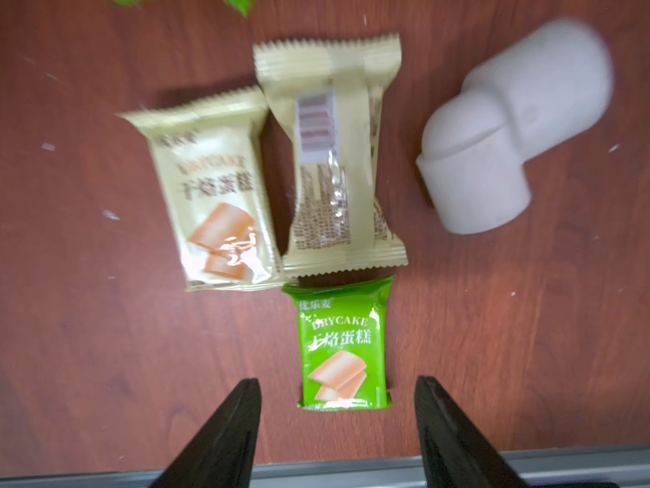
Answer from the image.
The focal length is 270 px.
Is the gap between the fingertips and the white pipe elbow at (x=516, y=127) smaller than 5 centimetres?
A) Yes B) No
-> B
